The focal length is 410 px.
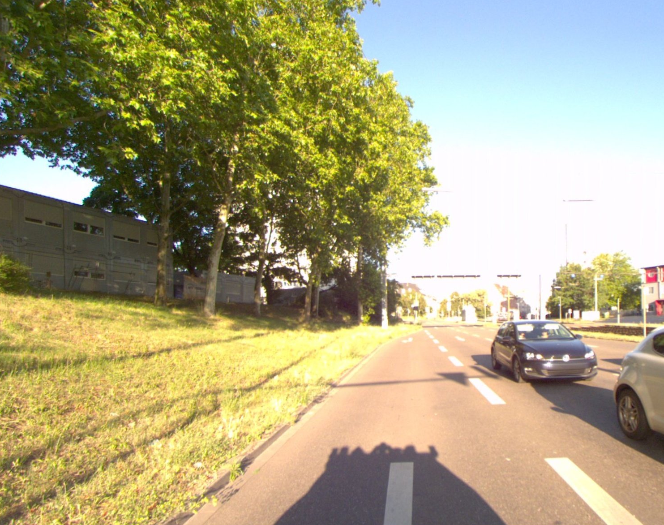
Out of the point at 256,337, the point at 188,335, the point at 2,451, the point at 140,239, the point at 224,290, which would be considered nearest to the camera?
the point at 2,451

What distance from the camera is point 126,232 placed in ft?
108

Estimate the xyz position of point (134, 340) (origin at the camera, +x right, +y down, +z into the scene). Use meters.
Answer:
(-5.46, 2.33, 12.88)

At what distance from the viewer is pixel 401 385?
9.70 m

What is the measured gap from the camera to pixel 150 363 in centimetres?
1068

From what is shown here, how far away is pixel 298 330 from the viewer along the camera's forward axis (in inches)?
1055

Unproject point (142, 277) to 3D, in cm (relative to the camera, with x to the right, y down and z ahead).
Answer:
(-1317, 138, 3319)

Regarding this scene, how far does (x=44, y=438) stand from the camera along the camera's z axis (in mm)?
5488

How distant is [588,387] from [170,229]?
33.4 meters

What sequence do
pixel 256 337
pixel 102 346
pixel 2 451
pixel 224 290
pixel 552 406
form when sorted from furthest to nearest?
pixel 224 290
pixel 256 337
pixel 102 346
pixel 552 406
pixel 2 451

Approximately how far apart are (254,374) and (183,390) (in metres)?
2.63

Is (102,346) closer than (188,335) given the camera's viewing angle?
Yes

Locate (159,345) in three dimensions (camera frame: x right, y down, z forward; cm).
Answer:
(-474, 246, 1268)

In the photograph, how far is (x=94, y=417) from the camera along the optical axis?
6.38 metres

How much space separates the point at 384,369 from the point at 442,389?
4.31 m

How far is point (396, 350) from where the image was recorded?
823 inches

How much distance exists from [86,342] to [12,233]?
19.5 meters

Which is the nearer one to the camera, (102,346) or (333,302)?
(102,346)

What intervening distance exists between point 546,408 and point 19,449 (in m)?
7.32

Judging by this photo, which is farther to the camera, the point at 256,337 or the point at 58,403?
the point at 256,337

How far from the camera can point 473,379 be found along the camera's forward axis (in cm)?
1000

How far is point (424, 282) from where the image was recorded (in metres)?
41.1

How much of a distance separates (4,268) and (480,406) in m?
13.3
